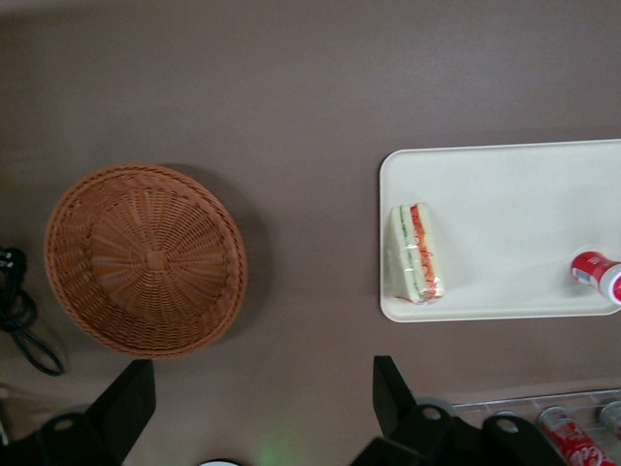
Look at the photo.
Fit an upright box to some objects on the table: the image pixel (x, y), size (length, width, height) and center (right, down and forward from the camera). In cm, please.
1. brown wicker basket: [144, 258], [28.2, 28.1, 5.8], [-23.4, 4.3, 56.5] cm

